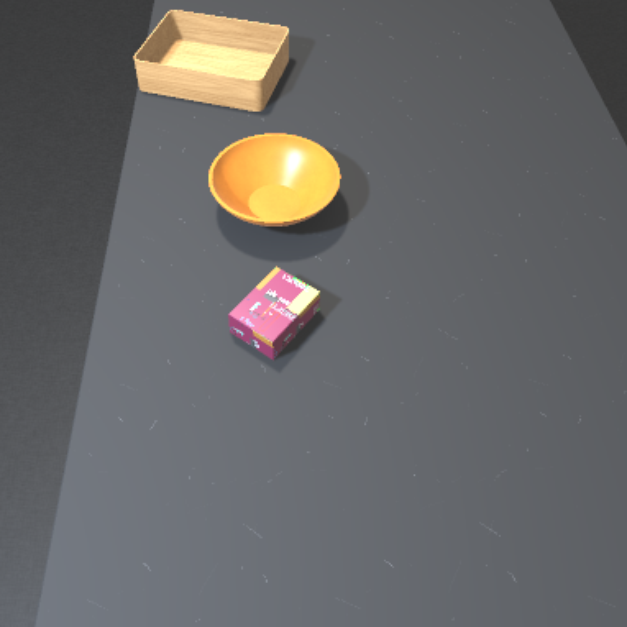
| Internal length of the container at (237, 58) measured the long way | 20.8 cm |
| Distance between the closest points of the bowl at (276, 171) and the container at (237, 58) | 12.0 cm |
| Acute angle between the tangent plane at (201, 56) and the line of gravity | 90° |
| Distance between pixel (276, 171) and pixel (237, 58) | 30.6 cm |
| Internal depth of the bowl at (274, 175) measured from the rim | 4.9 cm |
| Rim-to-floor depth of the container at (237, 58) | 5.5 cm |
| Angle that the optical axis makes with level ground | 53° |
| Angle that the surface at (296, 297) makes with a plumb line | 90° |
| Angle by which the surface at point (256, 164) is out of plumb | 47° |
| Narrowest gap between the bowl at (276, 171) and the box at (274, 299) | 5.9 cm |
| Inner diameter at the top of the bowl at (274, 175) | 16.2 cm |
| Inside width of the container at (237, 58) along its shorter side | 15.3 cm |
